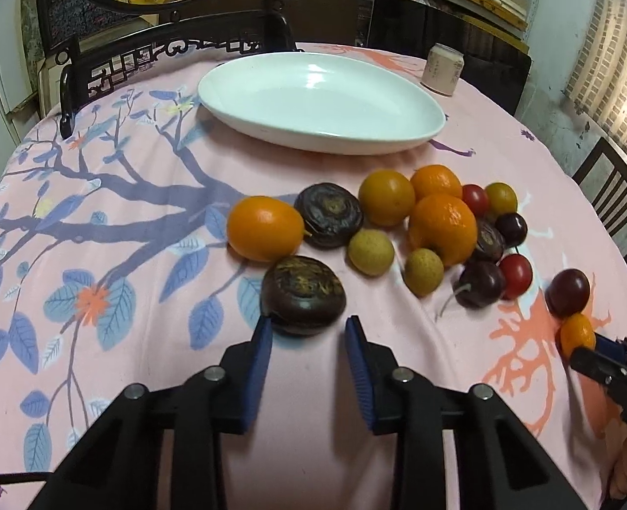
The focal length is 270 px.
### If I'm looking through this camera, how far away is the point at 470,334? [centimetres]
13.8 centimetres.

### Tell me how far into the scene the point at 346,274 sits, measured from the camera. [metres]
0.153 metres.

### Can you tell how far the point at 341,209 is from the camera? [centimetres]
15.7 centimetres.

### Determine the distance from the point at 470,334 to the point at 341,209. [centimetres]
10.9 centimetres.

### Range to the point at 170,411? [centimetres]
6.2 centimetres.

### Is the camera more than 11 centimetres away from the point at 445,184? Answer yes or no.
Yes.

